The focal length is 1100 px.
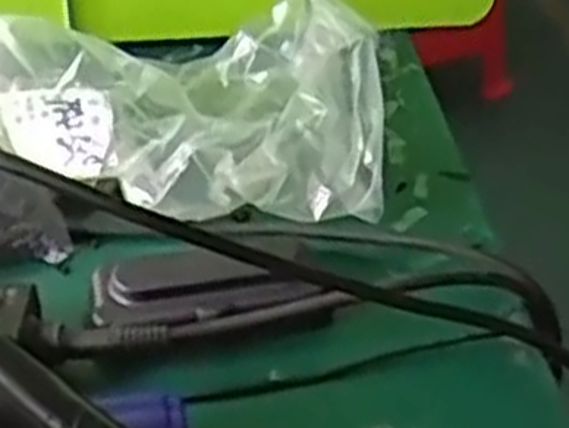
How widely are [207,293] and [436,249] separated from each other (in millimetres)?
119

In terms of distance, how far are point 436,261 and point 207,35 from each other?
23.7cm

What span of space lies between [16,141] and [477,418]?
0.814 ft

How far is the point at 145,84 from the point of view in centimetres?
60.8

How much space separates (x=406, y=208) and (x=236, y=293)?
128 millimetres

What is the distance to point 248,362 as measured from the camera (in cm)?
51.3

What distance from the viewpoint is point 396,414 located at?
0.470 meters

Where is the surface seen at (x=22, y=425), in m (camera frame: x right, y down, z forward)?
(-0.090, 0.073, 0.392)

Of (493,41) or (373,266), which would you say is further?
(493,41)

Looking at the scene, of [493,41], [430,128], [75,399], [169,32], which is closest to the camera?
[75,399]

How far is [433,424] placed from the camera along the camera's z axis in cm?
46.7

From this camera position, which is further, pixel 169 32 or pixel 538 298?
pixel 169 32

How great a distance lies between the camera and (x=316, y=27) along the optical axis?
648mm

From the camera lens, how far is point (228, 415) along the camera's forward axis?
47.8 cm

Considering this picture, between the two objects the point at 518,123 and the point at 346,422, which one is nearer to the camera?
the point at 346,422

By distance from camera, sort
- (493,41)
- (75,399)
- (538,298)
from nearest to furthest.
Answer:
(75,399) → (538,298) → (493,41)

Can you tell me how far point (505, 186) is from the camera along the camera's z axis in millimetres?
1658

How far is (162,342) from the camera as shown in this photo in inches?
19.04

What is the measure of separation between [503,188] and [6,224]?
47.72 inches

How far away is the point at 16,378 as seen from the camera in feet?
1.321

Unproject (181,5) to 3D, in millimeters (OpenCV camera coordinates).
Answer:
(-64, -129, 683)

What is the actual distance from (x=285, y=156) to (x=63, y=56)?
0.120 metres

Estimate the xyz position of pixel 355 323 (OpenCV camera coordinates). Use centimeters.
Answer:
(3.3, 5.1, 51.4)
